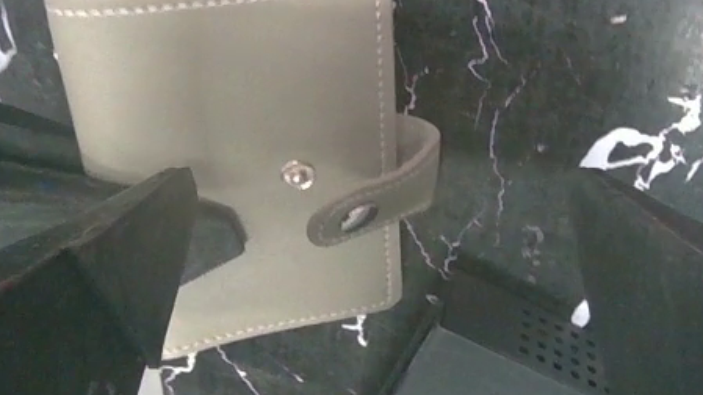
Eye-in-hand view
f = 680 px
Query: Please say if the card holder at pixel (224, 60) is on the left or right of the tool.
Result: Going by the photo, left.
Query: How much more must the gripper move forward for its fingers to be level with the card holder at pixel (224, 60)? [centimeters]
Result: Something like 2.3 cm.
